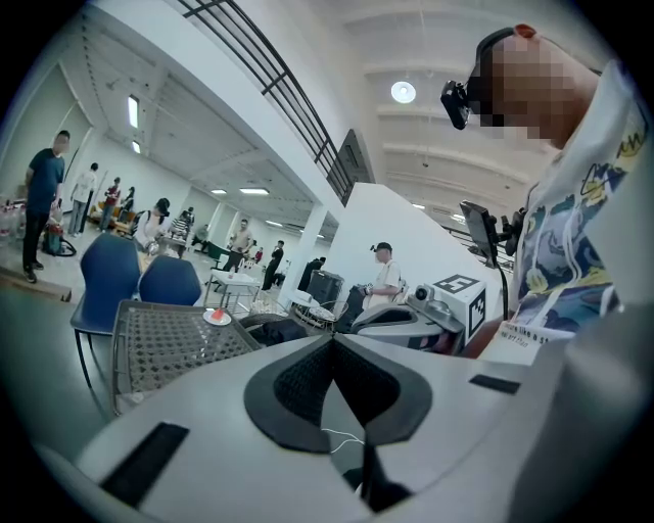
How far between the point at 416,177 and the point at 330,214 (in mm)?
4499

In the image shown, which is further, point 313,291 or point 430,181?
point 430,181

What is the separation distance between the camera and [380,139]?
4.41 meters

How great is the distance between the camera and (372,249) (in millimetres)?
3311

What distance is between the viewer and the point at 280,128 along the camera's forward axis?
5.460 ft

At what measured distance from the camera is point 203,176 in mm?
3517

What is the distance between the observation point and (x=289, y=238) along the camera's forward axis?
20.709ft

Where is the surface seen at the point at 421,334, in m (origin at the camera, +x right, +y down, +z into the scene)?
(0.106, 0.089, 0.153)

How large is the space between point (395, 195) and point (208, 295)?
4656 mm

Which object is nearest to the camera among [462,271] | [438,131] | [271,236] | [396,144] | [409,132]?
[462,271]

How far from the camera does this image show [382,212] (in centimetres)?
344.5

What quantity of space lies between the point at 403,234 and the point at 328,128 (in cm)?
281.2

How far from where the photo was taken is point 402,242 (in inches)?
124.36

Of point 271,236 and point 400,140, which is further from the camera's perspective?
point 271,236

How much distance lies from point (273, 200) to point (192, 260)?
3330mm

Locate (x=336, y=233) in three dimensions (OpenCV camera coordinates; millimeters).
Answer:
(160, -616, 3758)

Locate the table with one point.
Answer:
(152,347)

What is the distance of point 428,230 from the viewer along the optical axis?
9.858 ft
